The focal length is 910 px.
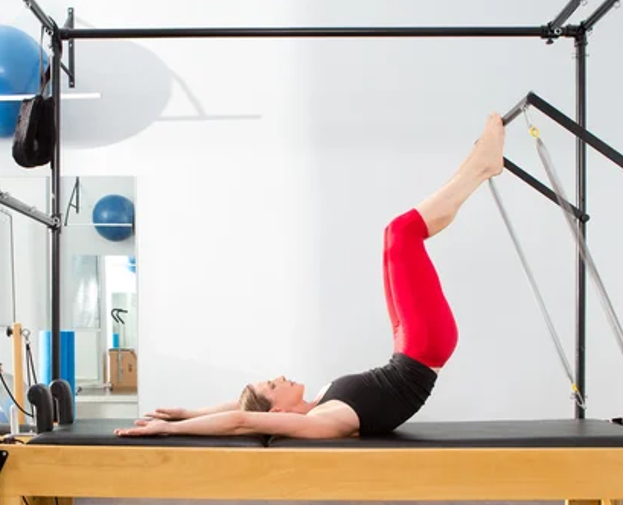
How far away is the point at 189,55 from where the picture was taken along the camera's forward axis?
15.5 ft

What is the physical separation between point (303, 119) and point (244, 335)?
115 centimetres

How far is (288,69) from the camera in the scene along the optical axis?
15.5ft

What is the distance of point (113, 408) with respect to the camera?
4560mm

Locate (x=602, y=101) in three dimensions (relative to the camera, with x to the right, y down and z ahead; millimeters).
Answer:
(1480, -770, 4738)

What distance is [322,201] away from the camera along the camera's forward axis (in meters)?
4.68

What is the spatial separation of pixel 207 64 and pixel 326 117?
674mm

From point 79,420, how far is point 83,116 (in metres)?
2.05

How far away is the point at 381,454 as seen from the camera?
2569 mm

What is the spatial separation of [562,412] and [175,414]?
2.34 m

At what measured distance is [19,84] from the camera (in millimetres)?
3980

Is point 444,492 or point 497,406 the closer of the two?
point 444,492

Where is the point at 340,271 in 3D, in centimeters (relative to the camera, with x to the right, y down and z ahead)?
(15, 10, 467)

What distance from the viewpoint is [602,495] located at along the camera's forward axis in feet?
8.57

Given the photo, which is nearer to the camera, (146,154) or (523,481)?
(523,481)

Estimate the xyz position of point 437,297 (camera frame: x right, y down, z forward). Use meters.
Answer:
(0.42, 0.15, 3.03)

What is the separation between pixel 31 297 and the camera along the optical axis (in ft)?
14.8

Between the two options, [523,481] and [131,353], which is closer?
[523,481]

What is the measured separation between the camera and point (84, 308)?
4509mm

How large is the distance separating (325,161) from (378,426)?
2080 mm

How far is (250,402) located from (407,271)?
0.68 m
